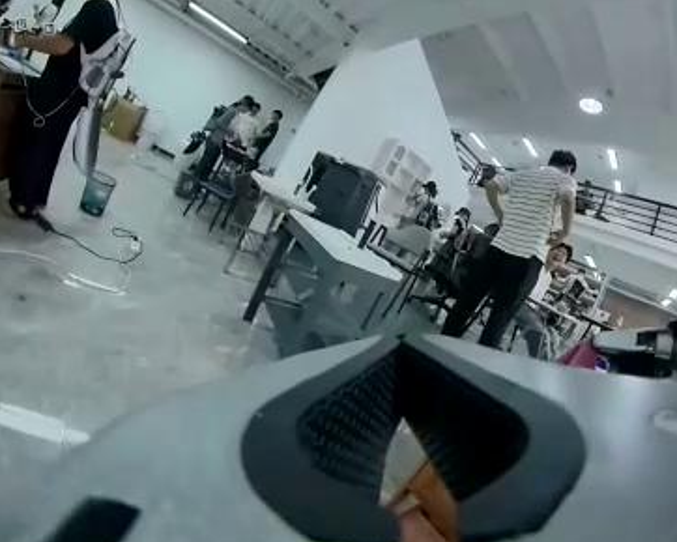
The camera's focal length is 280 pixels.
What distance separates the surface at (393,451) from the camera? 47.9 in
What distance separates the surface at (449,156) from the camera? 185.8 in
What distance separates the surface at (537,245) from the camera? 57.0 in
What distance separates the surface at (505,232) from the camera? 63.4 in
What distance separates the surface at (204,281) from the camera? 80.4 in
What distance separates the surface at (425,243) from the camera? 94.4 in
